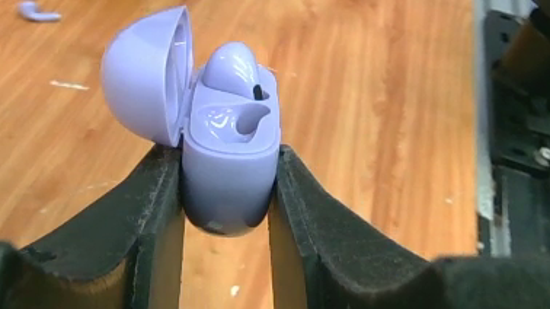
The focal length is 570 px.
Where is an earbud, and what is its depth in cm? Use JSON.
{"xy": [232, 72], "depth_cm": 13.3}
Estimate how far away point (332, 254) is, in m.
0.076
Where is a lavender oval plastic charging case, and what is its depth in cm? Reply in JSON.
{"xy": [229, 134], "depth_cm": 11.9}
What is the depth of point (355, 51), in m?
0.484
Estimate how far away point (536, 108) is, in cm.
44.6
